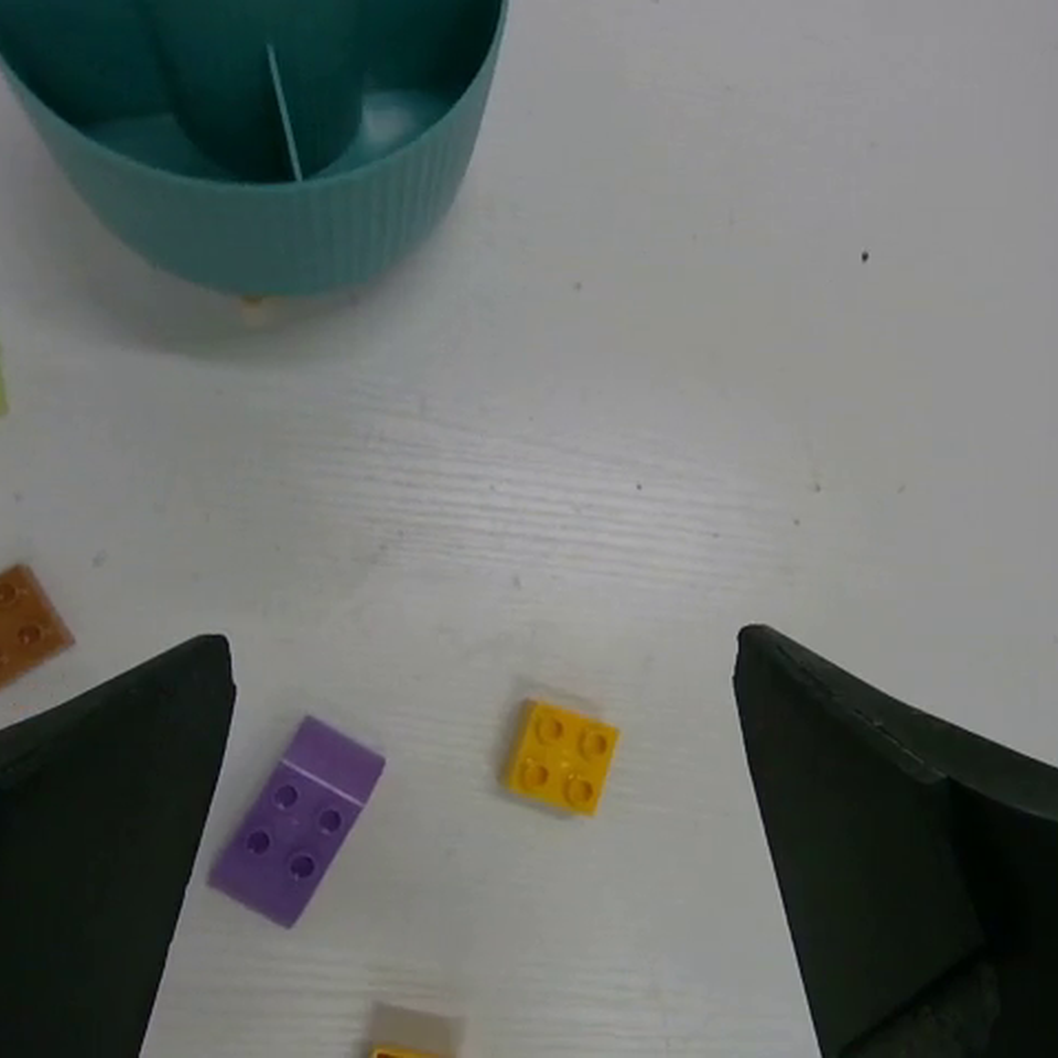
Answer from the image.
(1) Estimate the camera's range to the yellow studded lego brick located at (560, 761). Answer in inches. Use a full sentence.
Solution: The z-distance from the camera to the yellow studded lego brick located at (560, 761) is 11.6 in.
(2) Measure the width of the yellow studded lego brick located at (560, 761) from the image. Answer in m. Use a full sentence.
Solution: The yellow studded lego brick located at (560, 761) is approximately 0.033 m in width.
